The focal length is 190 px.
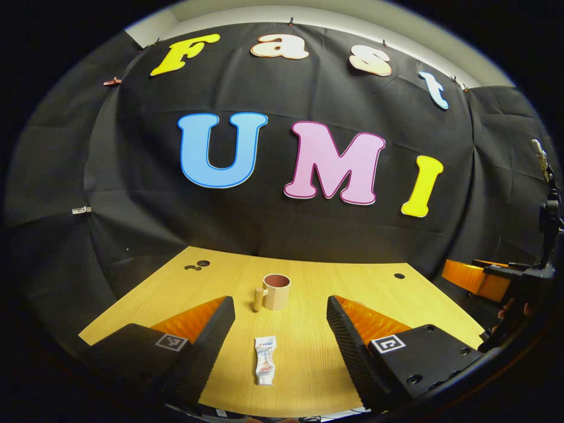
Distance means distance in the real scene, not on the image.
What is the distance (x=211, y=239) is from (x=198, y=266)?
16.0 cm

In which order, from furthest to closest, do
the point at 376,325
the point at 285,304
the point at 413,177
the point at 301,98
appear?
1. the point at 413,177
2. the point at 301,98
3. the point at 285,304
4. the point at 376,325

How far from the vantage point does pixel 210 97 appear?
54.9cm

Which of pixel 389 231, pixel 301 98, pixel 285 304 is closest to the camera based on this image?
pixel 285 304

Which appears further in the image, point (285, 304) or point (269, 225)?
point (269, 225)

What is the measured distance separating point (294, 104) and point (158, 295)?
33.25 inches

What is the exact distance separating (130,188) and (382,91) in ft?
3.78

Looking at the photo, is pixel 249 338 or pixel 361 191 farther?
pixel 361 191

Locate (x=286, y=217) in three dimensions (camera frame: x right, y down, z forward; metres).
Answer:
(0.017, 0.026, 0.709)

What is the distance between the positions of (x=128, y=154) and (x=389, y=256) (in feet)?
4.33

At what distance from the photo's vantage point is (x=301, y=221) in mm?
712

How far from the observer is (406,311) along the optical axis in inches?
17.38

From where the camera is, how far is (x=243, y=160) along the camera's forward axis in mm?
624

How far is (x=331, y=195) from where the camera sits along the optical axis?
662 mm

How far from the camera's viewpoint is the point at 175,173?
64.6 cm

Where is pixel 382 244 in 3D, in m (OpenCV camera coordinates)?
(0.443, 0.161, 0.736)

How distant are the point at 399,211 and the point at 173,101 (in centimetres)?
107.0

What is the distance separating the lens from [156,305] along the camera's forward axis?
0.39m

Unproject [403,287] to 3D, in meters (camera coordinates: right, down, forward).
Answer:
(0.491, 0.344, 0.582)

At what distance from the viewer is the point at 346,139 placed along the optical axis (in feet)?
1.94

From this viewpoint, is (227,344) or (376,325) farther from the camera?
(227,344)

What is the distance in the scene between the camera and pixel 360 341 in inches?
2.90

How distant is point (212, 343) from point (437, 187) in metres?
0.94
